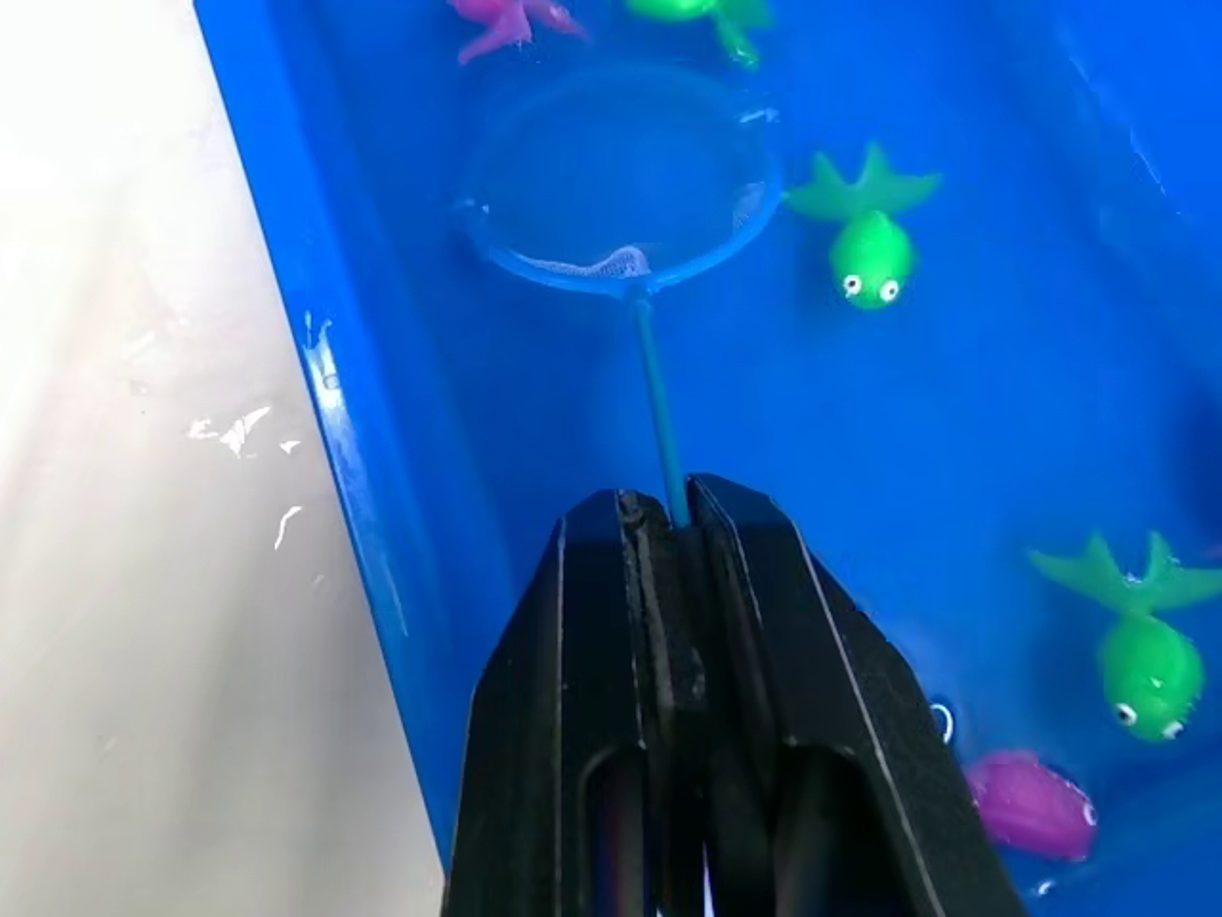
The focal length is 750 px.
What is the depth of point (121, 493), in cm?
18.2
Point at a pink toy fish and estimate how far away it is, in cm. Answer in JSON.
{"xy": [499, 37], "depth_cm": 17.3}
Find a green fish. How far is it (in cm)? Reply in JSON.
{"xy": [871, 253], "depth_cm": 15.5}
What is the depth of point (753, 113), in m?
0.169
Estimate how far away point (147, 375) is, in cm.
19.2
